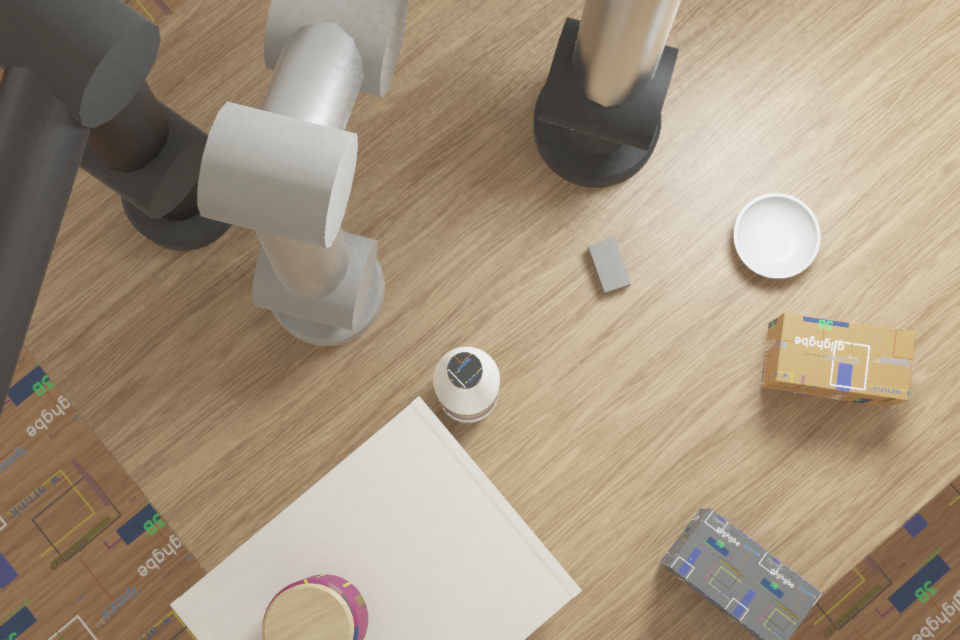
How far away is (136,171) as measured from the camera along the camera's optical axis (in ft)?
3.980

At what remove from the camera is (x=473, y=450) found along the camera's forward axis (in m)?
1.413

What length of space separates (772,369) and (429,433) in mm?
382

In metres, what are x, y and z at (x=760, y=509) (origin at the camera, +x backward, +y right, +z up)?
(-1.404, 0.277, -0.187)

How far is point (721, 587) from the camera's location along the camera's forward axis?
4.335 ft

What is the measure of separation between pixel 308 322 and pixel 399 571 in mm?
329

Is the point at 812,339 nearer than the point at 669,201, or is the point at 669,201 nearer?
the point at 812,339

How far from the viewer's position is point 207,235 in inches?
55.53

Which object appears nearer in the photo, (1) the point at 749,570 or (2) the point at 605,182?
(1) the point at 749,570

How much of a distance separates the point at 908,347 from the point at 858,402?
0.302ft

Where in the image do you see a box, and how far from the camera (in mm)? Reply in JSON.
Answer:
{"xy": [838, 360], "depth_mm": 1346}

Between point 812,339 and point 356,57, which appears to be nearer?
point 356,57

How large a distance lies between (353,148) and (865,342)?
22.16 inches

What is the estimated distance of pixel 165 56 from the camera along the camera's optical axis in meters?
1.469

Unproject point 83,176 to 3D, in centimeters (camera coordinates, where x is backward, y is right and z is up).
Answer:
(-145.2, -40.5, 14.6)

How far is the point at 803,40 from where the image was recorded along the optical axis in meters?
1.468

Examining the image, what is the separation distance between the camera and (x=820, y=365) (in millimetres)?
1345

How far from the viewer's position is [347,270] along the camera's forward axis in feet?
4.234
